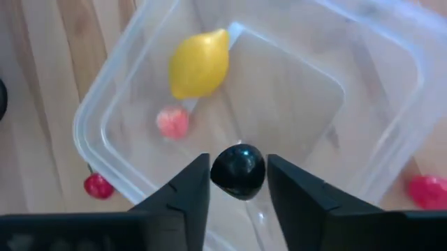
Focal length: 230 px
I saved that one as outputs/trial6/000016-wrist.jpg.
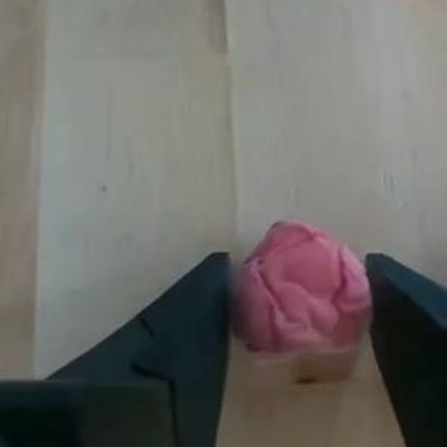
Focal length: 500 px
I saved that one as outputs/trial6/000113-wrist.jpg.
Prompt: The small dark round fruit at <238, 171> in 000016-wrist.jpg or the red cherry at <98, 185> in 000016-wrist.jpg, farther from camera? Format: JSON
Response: {"result": "red cherry"}

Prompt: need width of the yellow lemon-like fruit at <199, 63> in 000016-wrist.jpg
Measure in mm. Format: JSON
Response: {"result_mm": 48}

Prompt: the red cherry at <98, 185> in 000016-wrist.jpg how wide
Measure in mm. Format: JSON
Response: {"result_mm": 28}

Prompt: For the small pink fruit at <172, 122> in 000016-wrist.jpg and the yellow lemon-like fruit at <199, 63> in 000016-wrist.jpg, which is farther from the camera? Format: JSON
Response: {"result": "small pink fruit"}

